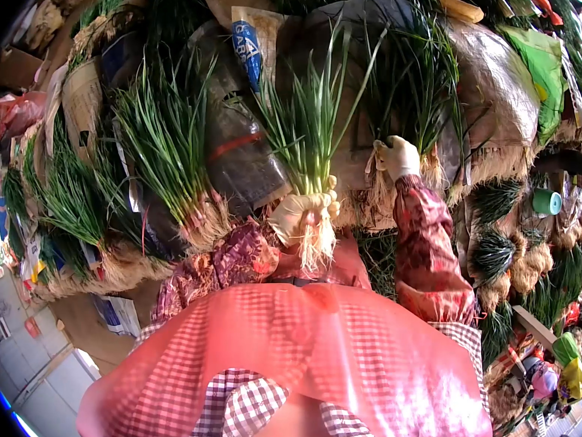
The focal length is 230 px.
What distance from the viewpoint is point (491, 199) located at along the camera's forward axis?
1.078 meters

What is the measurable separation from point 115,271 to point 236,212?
2.028 feet

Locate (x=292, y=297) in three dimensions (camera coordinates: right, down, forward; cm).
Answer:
(0.1, 8.7, 24.4)

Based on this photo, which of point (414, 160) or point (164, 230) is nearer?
point (414, 160)

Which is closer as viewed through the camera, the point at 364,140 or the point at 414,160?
the point at 414,160

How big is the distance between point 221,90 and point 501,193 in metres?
1.662

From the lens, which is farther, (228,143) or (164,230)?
(164,230)

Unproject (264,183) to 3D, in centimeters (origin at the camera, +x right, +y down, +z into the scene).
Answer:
(-6.1, -7.9, 52.0)

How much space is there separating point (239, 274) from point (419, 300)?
0.885ft

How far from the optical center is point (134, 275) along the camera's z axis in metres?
0.845

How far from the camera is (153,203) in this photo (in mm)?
551

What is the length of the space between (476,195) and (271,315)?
4.951 ft

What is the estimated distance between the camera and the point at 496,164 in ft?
1.445

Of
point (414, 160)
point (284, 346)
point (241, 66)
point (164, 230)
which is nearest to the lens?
point (284, 346)

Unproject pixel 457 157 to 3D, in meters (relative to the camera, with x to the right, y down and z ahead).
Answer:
(0.400, -0.148, 0.436)

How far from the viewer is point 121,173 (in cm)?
53.1

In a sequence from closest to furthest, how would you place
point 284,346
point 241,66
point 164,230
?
point 284,346, point 241,66, point 164,230

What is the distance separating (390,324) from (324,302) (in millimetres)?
79

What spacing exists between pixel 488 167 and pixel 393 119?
32.1 cm

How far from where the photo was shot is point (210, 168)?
526 millimetres

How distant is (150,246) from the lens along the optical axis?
0.609 meters

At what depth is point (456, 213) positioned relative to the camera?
1203 mm

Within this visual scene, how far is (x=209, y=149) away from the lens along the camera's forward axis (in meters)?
0.510
